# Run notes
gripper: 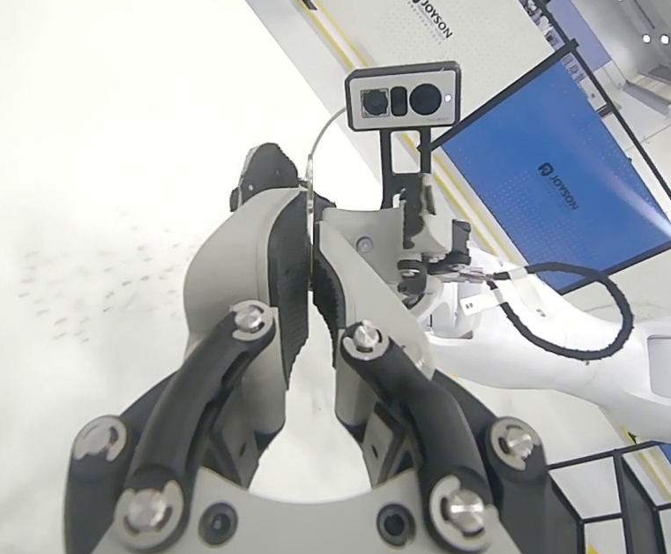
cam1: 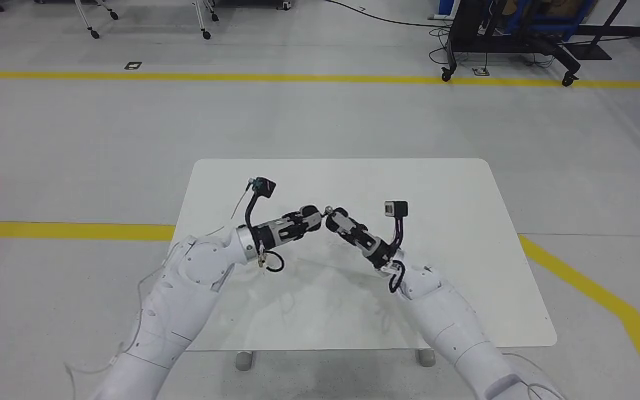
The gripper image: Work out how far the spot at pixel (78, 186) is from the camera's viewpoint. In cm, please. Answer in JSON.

{"estimate_cm": 28.8}

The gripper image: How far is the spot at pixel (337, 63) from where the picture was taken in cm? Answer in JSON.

{"estimate_cm": 289.9}

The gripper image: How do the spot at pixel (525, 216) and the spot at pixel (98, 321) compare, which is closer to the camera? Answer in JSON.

{"estimate": "spot at pixel (98, 321)"}

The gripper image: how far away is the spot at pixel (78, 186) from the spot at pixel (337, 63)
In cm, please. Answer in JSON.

{"estimate_cm": 300.5}

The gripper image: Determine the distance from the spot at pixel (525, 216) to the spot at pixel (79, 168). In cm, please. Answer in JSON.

{"estimate_cm": 349.9}

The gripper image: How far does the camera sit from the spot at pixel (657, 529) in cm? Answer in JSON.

{"estimate_cm": 190.7}

